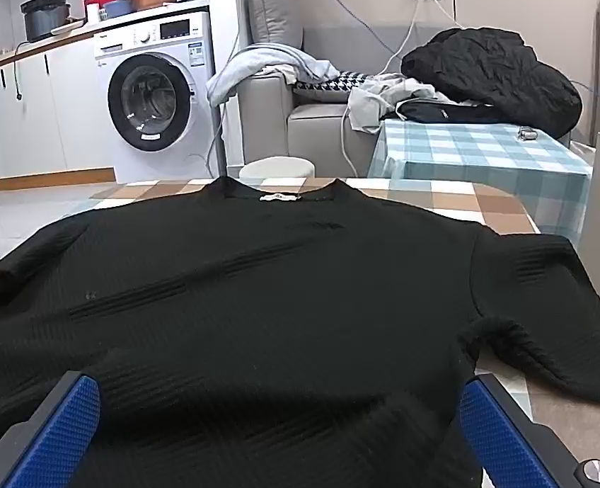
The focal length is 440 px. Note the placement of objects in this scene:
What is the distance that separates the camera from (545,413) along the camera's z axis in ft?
0.78

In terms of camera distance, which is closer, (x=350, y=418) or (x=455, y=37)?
(x=350, y=418)

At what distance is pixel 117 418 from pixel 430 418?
0.597 ft

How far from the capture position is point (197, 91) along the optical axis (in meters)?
1.95

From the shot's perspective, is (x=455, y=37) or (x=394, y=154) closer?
(x=394, y=154)

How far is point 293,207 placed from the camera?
1.765 ft

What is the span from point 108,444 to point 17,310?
0.715 ft

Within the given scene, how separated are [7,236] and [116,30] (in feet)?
4.08

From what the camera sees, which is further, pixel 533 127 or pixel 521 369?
pixel 533 127

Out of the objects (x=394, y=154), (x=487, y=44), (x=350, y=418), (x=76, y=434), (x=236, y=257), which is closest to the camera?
(x=76, y=434)

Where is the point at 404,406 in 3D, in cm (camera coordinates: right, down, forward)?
(6.2, 9.4, 23.7)

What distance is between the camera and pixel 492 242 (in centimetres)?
41.5

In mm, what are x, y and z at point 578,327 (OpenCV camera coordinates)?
(229, 66, 298)

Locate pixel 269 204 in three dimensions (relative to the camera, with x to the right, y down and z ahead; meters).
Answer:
(-0.039, -0.050, 0.549)

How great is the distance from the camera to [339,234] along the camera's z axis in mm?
458

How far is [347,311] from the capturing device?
33.0 centimetres

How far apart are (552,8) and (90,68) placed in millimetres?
2844

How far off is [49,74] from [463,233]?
247.3 cm

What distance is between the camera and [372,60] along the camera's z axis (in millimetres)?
2428

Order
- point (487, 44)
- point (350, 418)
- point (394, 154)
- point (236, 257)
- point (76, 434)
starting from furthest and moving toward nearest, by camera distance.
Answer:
point (487, 44) → point (394, 154) → point (236, 257) → point (350, 418) → point (76, 434)

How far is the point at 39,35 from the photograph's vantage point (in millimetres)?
2022

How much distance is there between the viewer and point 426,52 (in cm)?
184.6

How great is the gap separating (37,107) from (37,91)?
9.7 cm
